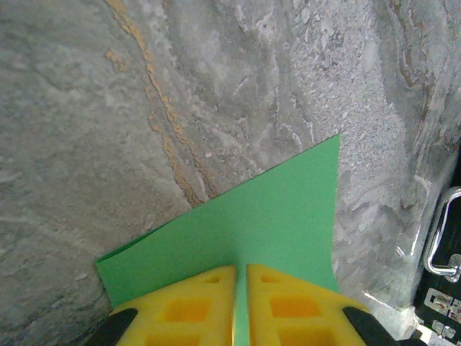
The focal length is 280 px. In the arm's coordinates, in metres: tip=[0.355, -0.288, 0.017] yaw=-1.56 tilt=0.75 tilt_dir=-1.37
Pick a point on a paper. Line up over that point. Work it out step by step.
Paper: at (260, 224)
Going straight down, the gripper lands at: (233, 276)
Error right in the image ≈ 0.011 m
Error up in the image ≈ 0.016 m
Image right, in the arm's axes = (cos(yaw), sin(yaw)) = (cos(-1.56), sin(-1.56)) = (0.011, -1.000)
Image up, in the arm's axes = (-sin(yaw), cos(yaw)) = (1.000, 0.011)
Move = error right × image right + error up × image up = 0.011 × (0.011, -1.000) + 0.016 × (1.000, 0.011) = (0.016, -0.011) m
Goal = tip + move = (0.355, -0.288) + (0.016, -0.011) = (0.371, -0.299) m
Length of the move = √(0.016² + (-0.011)²) = 0.019 m
Lined up already (within 0.02 m)? 0.019 < 0.02, so yes
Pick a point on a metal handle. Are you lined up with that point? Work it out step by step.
Metal handle: at (439, 231)
Going straight down, the gripper lands at: (233, 276)
Error right in the image ≈ 0.284 m
Error up in the image ≈ -0.089 m, after correcting for the viewing angle (in raw pixels, the point is above the landing spot)
Image right, in the arm's axes = (cos(yaw), sin(yaw)) = (cos(-1.56), sin(-1.56)) = (0.011, -1.000)
Image up, in the arm's axes = (-sin(yaw), cos(yaw)) = (1.000, 0.011)
Move = error right × image right + error up × image up = 0.284 × (0.011, -1.000) + (-0.089) × (1.000, 0.011) = (-0.086, -0.285) m
Goal = tip + move = (0.355, -0.288) + (-0.086, -0.285) = (0.269, -0.573) m
Length of the move = √((-0.086)² + (-0.285)²) = 0.298 m
Lined up (within 0.02 m)? 0.298 ≥ 0.02, so no
